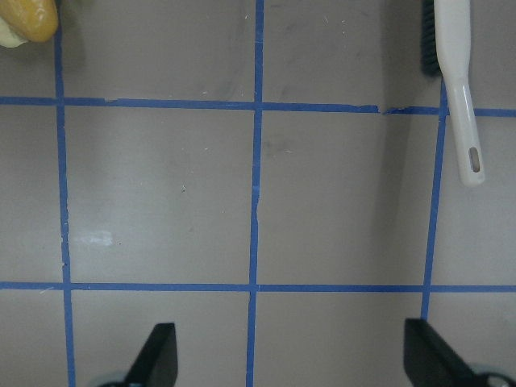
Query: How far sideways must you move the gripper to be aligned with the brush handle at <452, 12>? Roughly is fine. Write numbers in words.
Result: Right: one hundred ninety-eight millimetres
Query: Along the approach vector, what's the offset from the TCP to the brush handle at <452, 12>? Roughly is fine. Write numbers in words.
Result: Two hundred seventy-eight millimetres
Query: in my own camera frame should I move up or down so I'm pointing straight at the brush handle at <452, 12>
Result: Up
